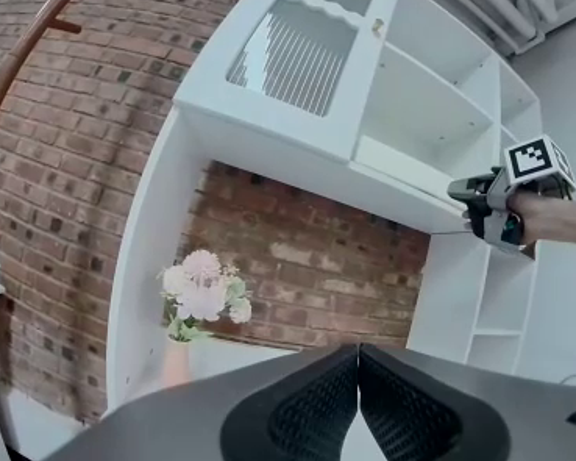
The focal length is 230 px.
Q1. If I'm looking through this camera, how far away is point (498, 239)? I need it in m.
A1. 0.232

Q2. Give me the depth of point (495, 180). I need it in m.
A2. 0.235

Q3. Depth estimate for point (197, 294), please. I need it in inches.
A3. 14.3

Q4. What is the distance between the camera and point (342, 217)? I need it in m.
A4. 0.726

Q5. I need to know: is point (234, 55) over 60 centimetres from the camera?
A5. No

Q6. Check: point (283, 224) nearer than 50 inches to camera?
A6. Yes

